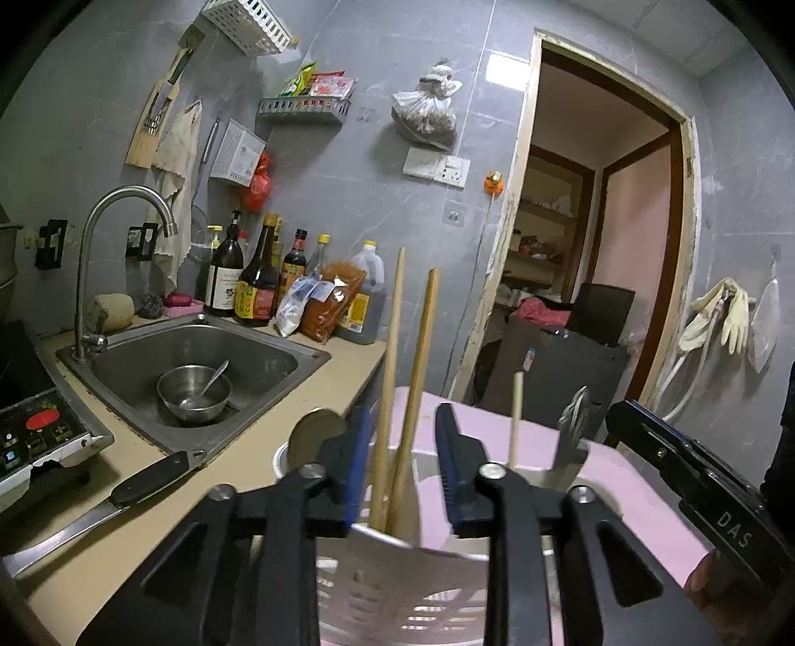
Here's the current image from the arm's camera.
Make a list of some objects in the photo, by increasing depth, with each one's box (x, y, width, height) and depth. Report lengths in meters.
- metal bowl: [157, 365, 74, 60]; 0.522 m
- white plastic basket: [210, 119, 56, 68]; 0.581 m
- stainless steel sink: [57, 315, 273, 143]; 0.596 m
- dark sauce bottle: [235, 212, 44, 114]; 0.630 m
- white plastic basket: [258, 95, 93, 30]; 0.636 m
- brown food bag: [299, 261, 68, 83]; 0.686 m
- clear plastic jug: [335, 241, 51, 104]; 0.733 m
- dark sauce bottle: [278, 229, 29, 73]; 0.758 m

